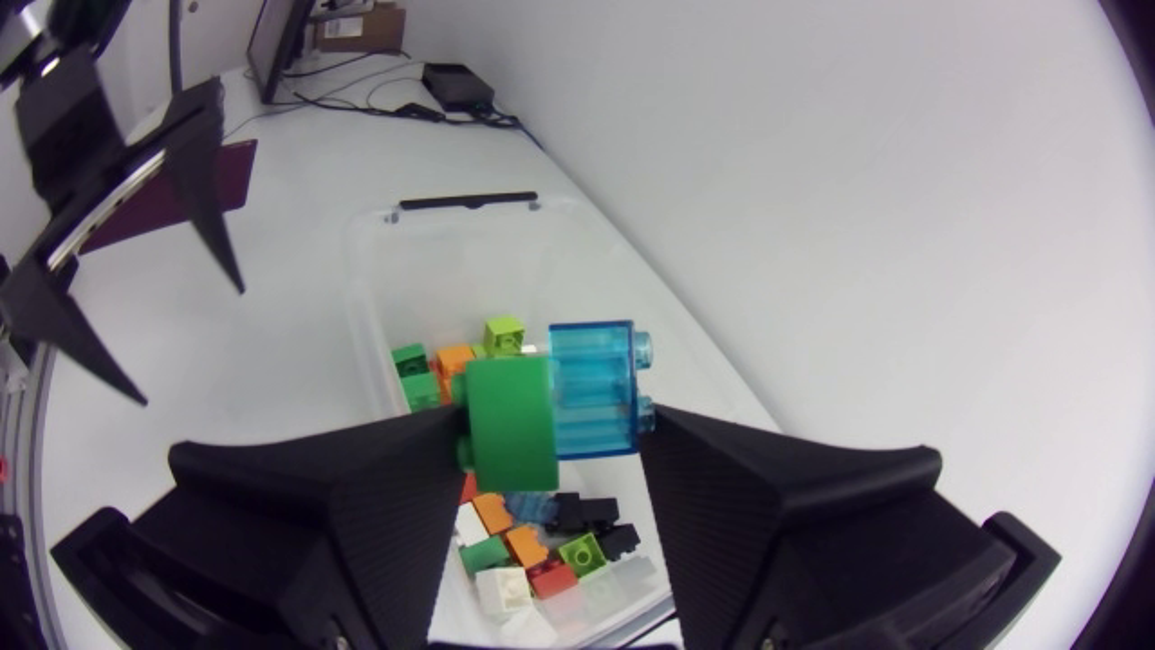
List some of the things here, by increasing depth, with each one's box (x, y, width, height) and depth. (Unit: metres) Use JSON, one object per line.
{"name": "white toy block", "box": [476, 567, 56, 49], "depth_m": 0.218}
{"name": "red toy block", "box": [527, 560, 51, 39], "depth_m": 0.248}
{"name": "white toy block", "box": [455, 502, 34, 45], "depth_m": 0.259}
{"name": "orange toy block", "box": [505, 525, 44, 44], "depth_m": 0.262}
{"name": "orange toy block", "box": [473, 493, 41, 41], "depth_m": 0.274}
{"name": "clear plastic bin", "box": [345, 197, 420, 449], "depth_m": 0.306}
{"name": "orange toy block", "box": [437, 345, 38, 38], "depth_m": 0.353}
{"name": "black monitor", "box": [247, 0, 67, 103], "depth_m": 0.535}
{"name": "black power adapter", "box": [422, 63, 72, 51], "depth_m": 0.813}
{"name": "cardboard box", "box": [314, 2, 92, 50], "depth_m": 1.584}

